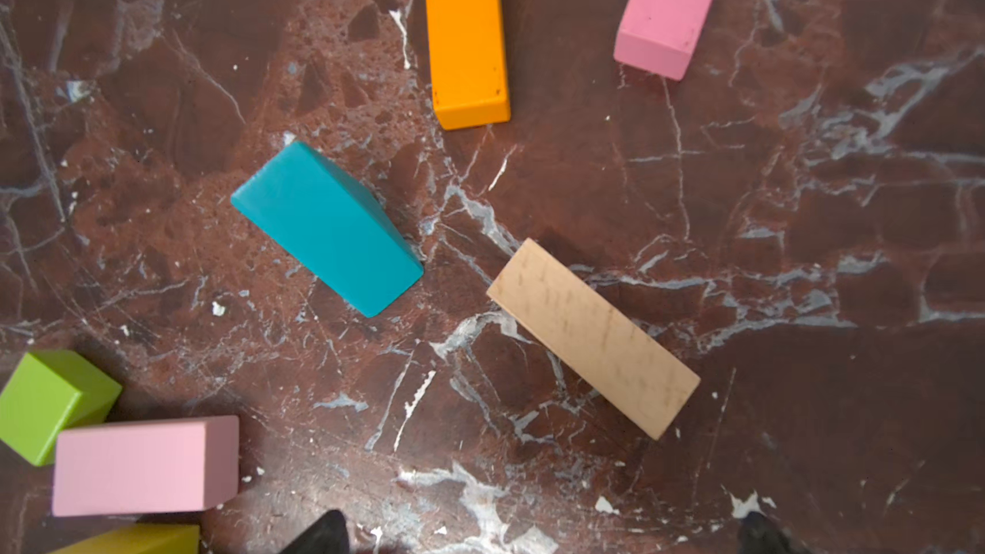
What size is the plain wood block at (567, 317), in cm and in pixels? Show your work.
Physical size ≈ 7.4 cm
Opposite edges: (505, 266), (679, 410)
Size in the image = √((679 - 505)² + (410 - 266)²) = 226 px
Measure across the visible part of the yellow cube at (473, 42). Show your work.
Physical size ≈ 2.9 cm
Opposite edges: (429, 46), (504, 40)
Size in the image = √((504 - 429)² + (46 - 40)²) = 75 px
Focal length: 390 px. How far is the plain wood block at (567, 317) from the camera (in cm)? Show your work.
Distance from the camera = focal length · physical size / size in the image = 390 · 7.4 / 226 = 12.8 cm
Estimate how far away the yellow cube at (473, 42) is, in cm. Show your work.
Distance from the camera = focal length · physical size / size in the image = 390 · 2.9 / 75 = 15.1 cm
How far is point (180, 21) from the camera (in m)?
0.18
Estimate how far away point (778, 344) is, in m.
0.14
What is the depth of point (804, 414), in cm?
13.8
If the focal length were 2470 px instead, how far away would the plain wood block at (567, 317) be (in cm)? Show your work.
Distance from the camera = focal length · physical size / size in the image = 2470 · 7.4 / 226 = 80.9 cm
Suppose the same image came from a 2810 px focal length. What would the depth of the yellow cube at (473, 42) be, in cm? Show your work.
Distance from the camera = focal length · physical size / size in the image = 2810 · 2.9 / 75 = 108.7 cm
